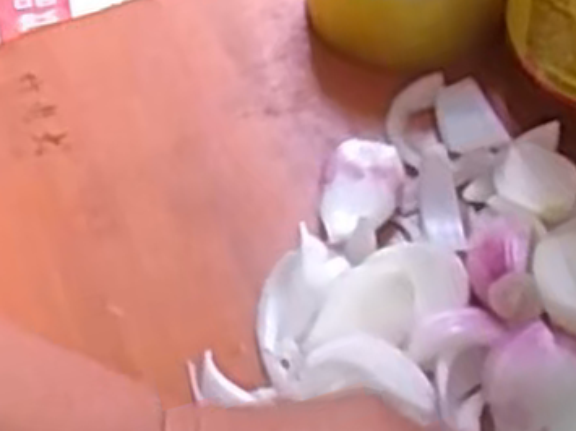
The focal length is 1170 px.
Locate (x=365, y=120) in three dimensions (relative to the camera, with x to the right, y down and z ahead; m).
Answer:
(0.036, -0.044, 0.542)

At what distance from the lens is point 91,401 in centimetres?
31.5

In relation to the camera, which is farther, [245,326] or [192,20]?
[192,20]

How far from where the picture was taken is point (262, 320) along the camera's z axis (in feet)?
1.545

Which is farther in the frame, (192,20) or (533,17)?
(192,20)

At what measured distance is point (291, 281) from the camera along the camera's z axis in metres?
0.479

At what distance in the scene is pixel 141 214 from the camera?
0.520 metres

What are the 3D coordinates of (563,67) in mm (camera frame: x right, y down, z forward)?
(115, -62, 493)

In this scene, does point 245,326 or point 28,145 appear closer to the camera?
point 245,326

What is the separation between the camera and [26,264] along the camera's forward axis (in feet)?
1.667

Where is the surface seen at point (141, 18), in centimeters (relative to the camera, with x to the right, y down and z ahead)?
(-7.4, -9.9, 58.7)

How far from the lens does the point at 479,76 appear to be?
0.535 meters

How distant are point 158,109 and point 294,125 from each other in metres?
0.066

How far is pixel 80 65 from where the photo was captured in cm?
57.2

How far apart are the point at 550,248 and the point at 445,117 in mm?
101

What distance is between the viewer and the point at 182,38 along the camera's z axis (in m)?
0.576

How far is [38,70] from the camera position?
1.864 feet

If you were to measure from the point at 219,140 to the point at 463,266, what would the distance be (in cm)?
13.4

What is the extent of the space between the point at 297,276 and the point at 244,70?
0.126 metres

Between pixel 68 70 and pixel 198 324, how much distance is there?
160mm

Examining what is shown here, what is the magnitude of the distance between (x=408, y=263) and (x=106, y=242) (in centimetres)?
13.8
